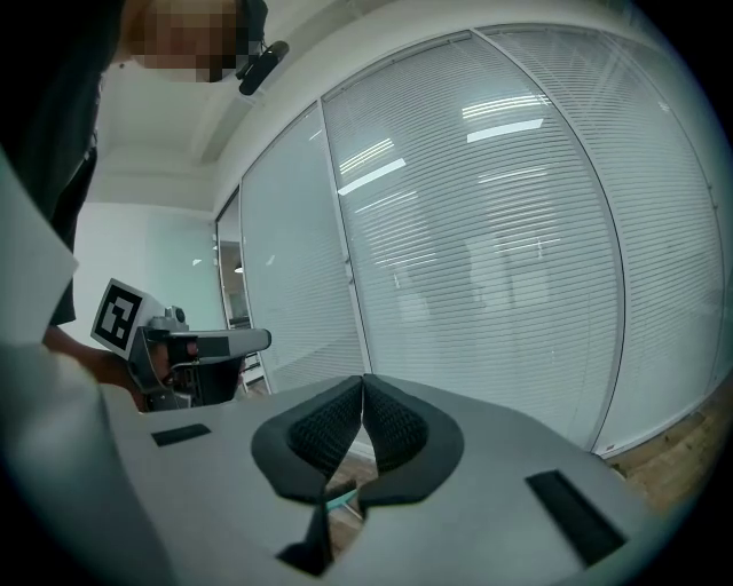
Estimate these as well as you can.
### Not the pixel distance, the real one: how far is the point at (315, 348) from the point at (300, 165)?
around 1130 millimetres

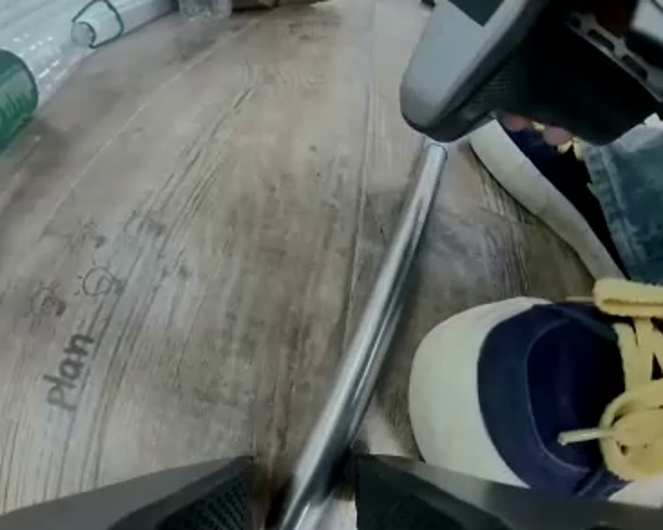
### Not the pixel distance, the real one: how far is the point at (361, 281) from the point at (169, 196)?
around 125 millimetres

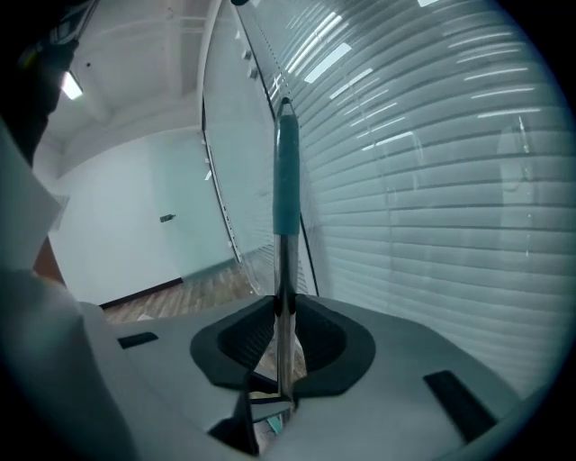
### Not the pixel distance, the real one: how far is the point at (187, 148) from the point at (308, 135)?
around 2500 millimetres

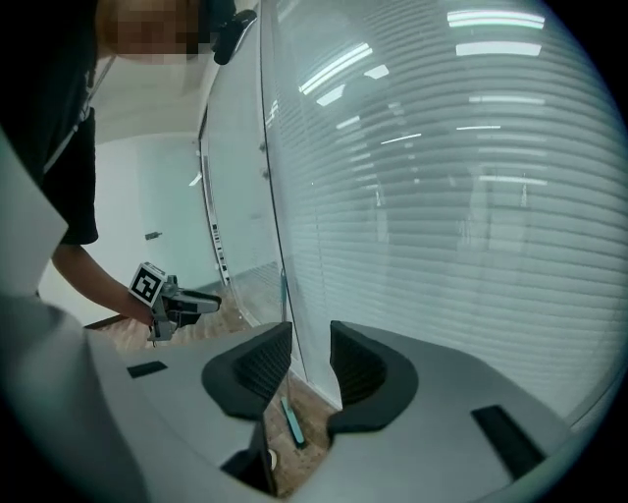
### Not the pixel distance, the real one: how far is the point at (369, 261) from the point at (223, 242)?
around 1317 millimetres

